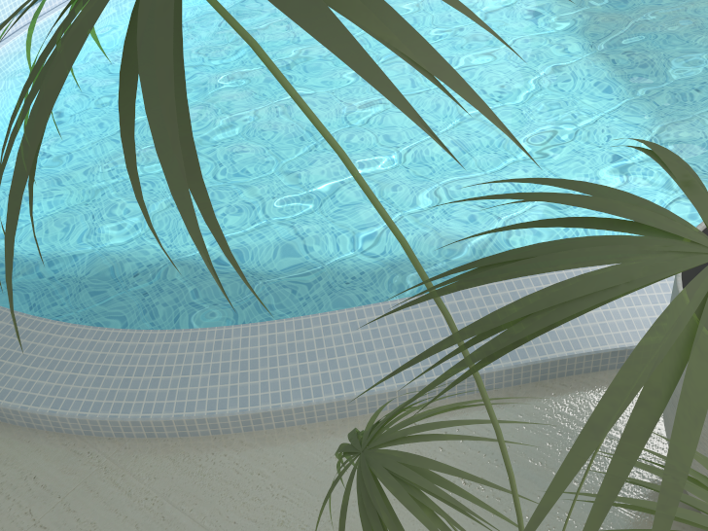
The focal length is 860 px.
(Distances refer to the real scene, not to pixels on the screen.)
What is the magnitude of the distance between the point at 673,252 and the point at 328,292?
252 cm

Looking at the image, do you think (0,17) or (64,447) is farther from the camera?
(0,17)

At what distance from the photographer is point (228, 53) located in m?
4.75

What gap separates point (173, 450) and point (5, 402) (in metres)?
0.52

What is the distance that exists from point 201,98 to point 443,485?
344 centimetres

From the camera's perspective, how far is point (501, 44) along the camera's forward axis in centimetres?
452

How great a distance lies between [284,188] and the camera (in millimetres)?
3692

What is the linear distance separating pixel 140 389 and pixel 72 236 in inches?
54.4

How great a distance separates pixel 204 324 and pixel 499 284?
1.09 meters

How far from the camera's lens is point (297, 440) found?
2.31 m

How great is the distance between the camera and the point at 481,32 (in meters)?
4.64

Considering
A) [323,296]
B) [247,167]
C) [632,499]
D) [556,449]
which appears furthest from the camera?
[247,167]

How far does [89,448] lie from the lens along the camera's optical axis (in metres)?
2.35

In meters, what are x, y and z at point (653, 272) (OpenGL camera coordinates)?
(0.22, -0.01, -0.65)

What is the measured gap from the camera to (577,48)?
4.41 metres

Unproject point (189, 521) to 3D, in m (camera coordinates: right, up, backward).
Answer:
(-0.41, -0.64, -2.14)

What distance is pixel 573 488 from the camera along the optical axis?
6.99 ft

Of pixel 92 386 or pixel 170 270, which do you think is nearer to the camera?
pixel 92 386

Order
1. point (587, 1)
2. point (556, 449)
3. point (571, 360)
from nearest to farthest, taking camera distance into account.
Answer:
point (556, 449)
point (571, 360)
point (587, 1)

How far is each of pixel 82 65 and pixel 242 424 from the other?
318 centimetres

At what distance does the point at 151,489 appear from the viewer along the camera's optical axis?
2224 mm

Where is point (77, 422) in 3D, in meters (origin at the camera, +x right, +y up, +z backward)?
(-0.77, -0.44, -2.35)
